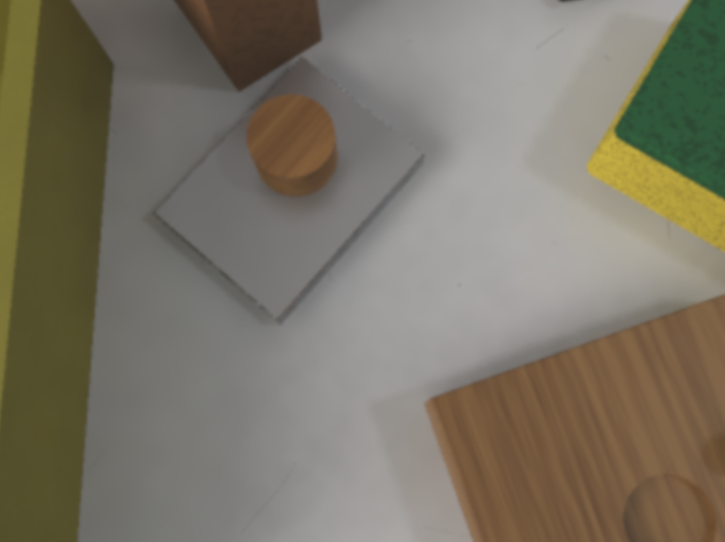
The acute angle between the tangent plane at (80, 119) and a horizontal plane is 90 deg.
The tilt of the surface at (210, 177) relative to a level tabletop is 0 deg.
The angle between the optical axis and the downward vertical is 12 deg.
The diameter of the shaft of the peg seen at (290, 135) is 1 inch.
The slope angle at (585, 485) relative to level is 0 deg.
